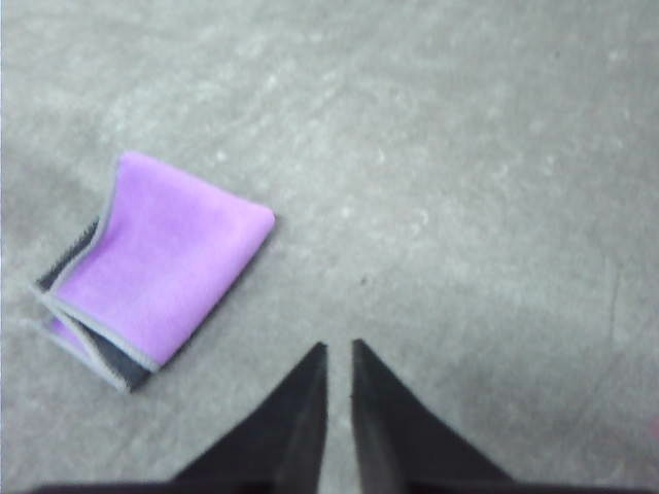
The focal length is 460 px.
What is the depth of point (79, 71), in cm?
51.0
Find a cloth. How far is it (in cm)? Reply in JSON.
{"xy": [172, 239], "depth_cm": 30.0}
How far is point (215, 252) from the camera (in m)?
0.280
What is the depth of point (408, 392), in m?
0.094
